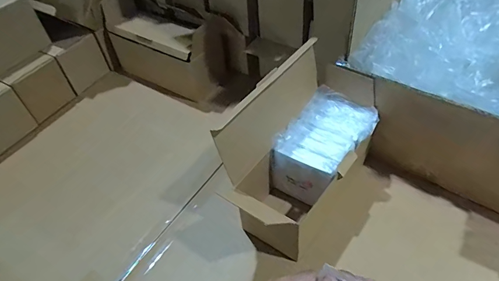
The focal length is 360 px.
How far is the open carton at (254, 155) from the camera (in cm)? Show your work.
Endpoints: (315, 37), (295, 260)
Actual size ≈ 30.3 cm
Apparent size = √((315 - 295)² + (260 - 37)²) = 224 px
Depth = focal length · actual size / apparent size = 360 · 30.3 / 224 = 48.7 cm
